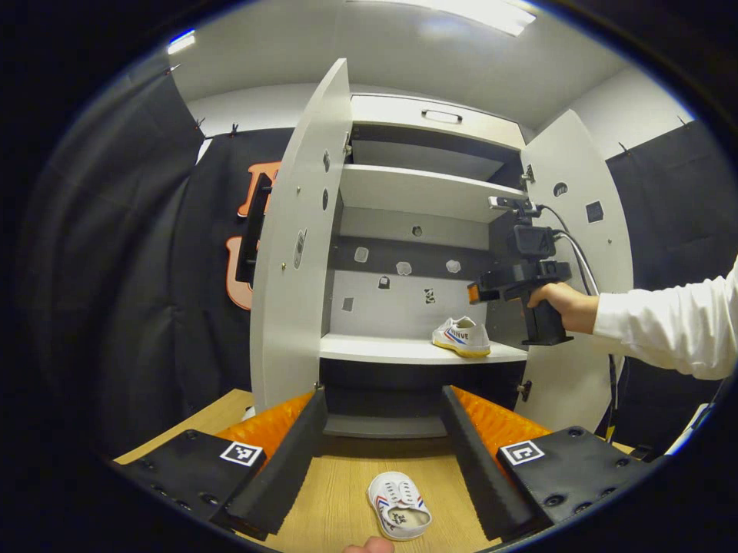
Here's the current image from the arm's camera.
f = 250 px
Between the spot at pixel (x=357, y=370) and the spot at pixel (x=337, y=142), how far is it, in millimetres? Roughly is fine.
Somewhere around 640 millimeters.
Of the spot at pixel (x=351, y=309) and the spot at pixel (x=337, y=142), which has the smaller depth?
That would be the spot at pixel (x=337, y=142).
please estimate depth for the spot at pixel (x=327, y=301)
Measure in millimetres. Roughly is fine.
I'd say 639 millimeters.
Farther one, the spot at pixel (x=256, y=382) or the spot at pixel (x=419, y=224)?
the spot at pixel (x=419, y=224)
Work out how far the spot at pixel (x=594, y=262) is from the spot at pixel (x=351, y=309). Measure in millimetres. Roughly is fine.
roughly 633 millimeters
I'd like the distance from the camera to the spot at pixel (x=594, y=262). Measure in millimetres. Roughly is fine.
Around 271 millimeters.
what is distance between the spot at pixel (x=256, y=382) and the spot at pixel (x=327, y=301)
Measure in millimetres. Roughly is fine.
Close to 449 millimeters.
